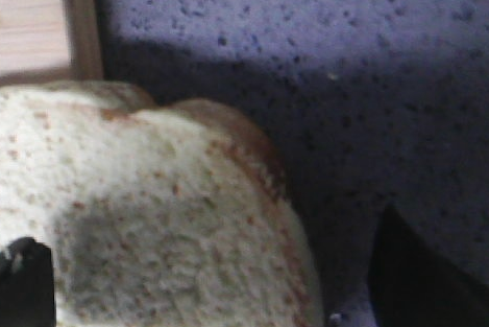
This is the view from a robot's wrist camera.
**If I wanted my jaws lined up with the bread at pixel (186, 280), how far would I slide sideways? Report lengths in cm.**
left 0.6

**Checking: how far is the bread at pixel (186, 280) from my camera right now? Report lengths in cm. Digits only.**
12.3

